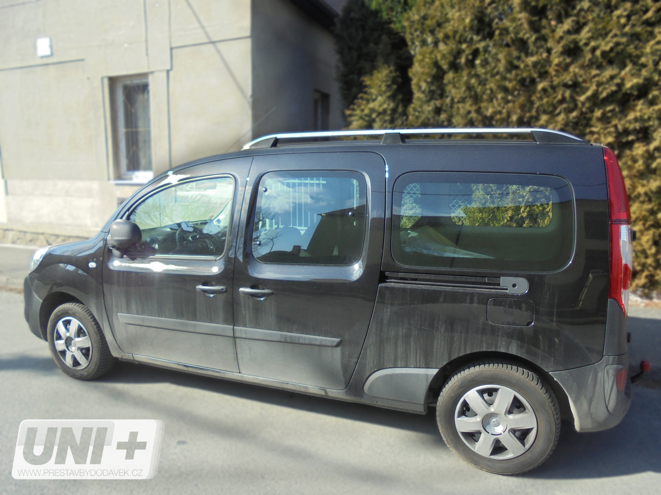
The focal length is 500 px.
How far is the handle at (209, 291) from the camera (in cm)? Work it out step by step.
Opposite edges: (196, 289), (226, 290)
True size: about 19.7 cm
Apparent size = sqrt((226 - 196)^2 + (290 - 289)^2) = 30 px
Depth = focal length * true size / apparent size = 500 * 19.7 / 30 = 328.3 cm
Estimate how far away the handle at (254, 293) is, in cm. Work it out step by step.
Opposite edges: (238, 291), (273, 294)
True size: about 21.4 cm
Apparent size = sqrt((273 - 238)^2 + (294 - 291)^2) = 35 px
Depth = focal length * true size / apparent size = 500 * 21.4 / 35 = 305.7 cm
